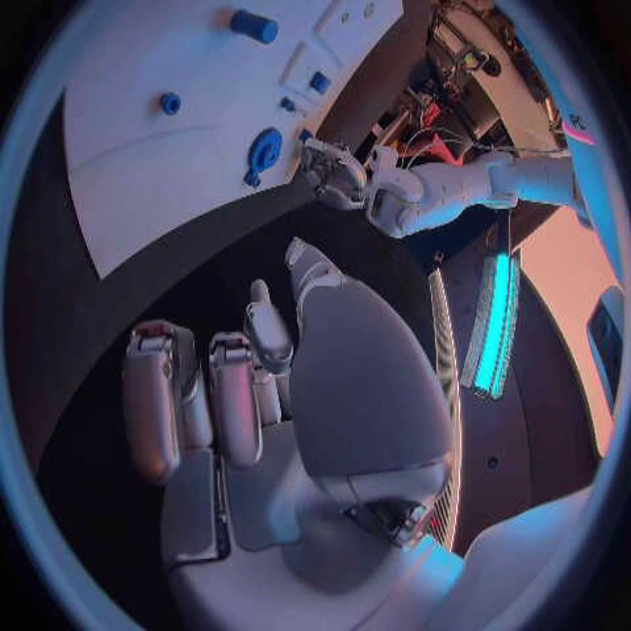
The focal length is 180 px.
Input: Please verify whether the lens is less than 45 centimetres from the spot at [234, 183].
Output: yep
Input: Please verify whether the lens is less than 43 centimetres from the gear at [263, 149].
Output: yep
Input: Please verify whether the lens is less than 10 centimetres from the spot at [176, 195].
Output: nope
